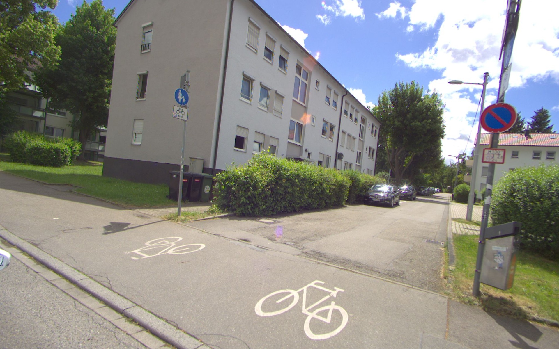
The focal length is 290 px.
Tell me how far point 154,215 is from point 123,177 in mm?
11183

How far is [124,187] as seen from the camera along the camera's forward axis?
1174cm

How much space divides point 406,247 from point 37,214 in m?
8.35

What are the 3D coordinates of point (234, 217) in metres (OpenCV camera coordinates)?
(-1.39, 1.00, 8.56)

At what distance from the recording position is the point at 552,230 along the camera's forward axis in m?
5.96

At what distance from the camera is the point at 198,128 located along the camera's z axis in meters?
13.7

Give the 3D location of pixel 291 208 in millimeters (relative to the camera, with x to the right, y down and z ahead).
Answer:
(413, 994, 11263)

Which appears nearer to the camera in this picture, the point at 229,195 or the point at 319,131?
the point at 229,195

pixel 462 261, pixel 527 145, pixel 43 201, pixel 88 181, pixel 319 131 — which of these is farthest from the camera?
pixel 527 145

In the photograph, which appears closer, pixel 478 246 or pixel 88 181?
pixel 478 246

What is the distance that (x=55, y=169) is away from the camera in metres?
17.5

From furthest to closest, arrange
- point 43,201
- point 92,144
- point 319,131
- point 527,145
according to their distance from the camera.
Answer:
1. point 527,145
2. point 92,144
3. point 319,131
4. point 43,201

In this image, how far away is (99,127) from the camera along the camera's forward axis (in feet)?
110

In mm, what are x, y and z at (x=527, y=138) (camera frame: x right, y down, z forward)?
(37574, -6377, 43643)

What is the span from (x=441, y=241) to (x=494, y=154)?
1846 inches

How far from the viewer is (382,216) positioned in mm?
12827

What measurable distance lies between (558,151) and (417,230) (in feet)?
153

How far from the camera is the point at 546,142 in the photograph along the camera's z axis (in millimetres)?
41566

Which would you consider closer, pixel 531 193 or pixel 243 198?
pixel 531 193

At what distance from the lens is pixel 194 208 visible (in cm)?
950

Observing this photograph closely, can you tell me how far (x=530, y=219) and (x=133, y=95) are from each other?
60.5 feet

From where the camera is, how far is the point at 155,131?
50.8ft

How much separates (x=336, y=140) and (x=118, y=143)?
1682 centimetres
